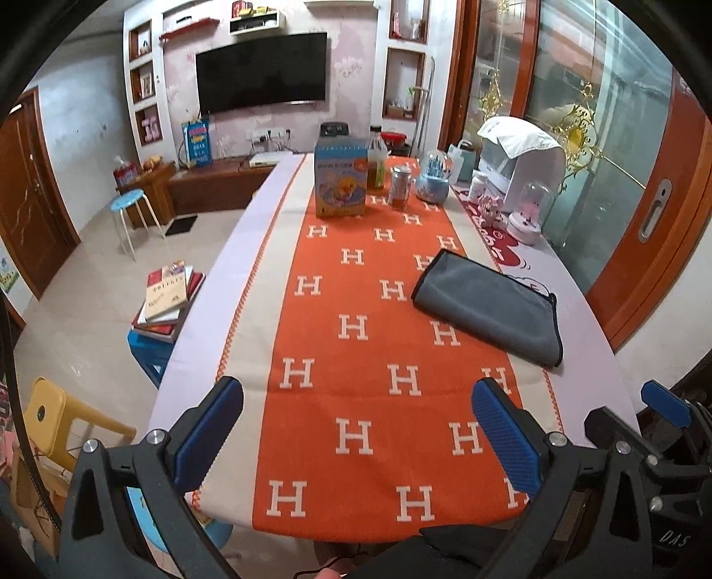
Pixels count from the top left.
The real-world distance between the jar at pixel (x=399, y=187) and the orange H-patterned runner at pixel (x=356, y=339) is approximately 0.429 m.
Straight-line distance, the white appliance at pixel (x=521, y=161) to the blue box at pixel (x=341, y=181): 0.515 m.
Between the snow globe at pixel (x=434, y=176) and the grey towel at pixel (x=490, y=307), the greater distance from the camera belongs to the snow globe.
